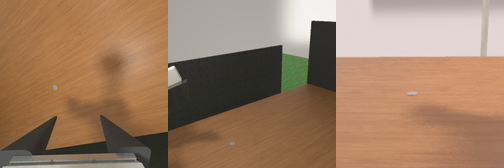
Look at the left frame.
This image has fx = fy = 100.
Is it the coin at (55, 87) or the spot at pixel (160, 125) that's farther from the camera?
Looks like the coin at (55, 87).
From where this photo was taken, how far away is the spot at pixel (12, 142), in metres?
The spot at pixel (12, 142) sits about 0.57 metres away.
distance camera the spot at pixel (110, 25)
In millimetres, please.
Its depth is about 268 millimetres.
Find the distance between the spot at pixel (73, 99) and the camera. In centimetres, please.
Its depth is about 36 centimetres.
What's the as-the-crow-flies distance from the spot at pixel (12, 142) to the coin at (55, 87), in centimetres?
My estimate is 48 centimetres.
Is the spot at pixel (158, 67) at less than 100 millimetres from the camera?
No.
